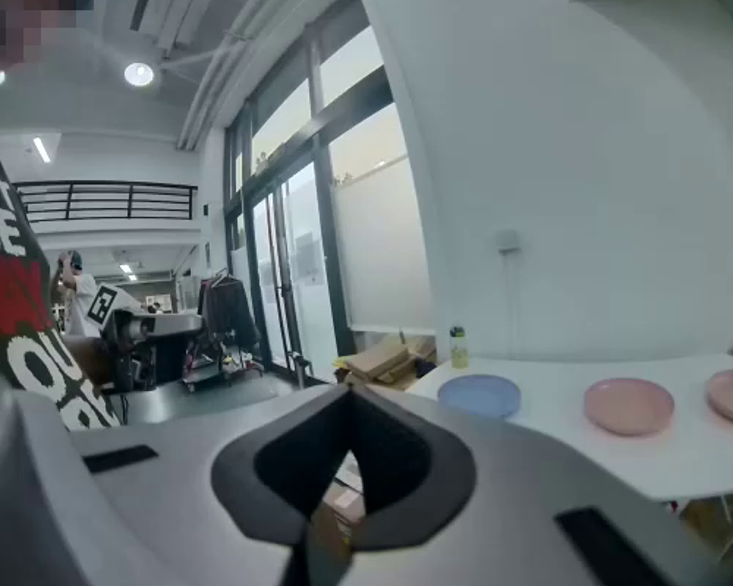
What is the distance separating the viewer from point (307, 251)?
2.119 meters

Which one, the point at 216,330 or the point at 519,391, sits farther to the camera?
the point at 216,330

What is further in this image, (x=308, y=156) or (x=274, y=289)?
(x=274, y=289)

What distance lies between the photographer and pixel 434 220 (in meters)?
0.994

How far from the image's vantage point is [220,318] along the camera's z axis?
102.67 inches

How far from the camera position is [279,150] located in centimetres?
207.9

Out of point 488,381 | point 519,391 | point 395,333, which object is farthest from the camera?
point 395,333

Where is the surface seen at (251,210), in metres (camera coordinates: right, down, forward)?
(-1.632, -1.162, 2.767)

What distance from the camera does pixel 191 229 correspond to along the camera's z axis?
12.239 ft

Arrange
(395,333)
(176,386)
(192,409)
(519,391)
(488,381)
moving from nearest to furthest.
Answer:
1. (519,391)
2. (488,381)
3. (395,333)
4. (192,409)
5. (176,386)

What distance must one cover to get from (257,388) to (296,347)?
753mm

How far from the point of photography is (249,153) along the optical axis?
2.785 m

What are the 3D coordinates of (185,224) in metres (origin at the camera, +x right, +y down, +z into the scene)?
(-3.759, -1.362, 3.636)

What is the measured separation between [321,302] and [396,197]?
1.173 metres

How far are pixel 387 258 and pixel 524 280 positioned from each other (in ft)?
3.119

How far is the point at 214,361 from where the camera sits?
271.2 cm

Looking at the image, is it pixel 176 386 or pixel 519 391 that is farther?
pixel 176 386

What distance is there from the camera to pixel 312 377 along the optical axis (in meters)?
2.338

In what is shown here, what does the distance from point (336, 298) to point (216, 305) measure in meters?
1.853

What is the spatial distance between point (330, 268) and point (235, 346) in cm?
188.4

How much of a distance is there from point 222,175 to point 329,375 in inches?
157.87

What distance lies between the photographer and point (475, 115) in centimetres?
78.6

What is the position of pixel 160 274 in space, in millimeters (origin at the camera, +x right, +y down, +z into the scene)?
(-4631, -325, 3833)
